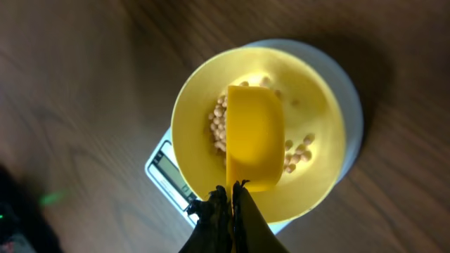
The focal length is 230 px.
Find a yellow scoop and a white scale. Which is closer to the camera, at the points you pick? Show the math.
Yellow scoop: at (255, 120), depth ≈ 11.3 cm
White scale: at (162, 165), depth ≈ 26.3 cm
Depths: 11.3 < 26.3
Closer to the camera: yellow scoop
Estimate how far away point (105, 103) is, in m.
0.309
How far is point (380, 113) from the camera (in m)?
0.192
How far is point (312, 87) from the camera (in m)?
0.146
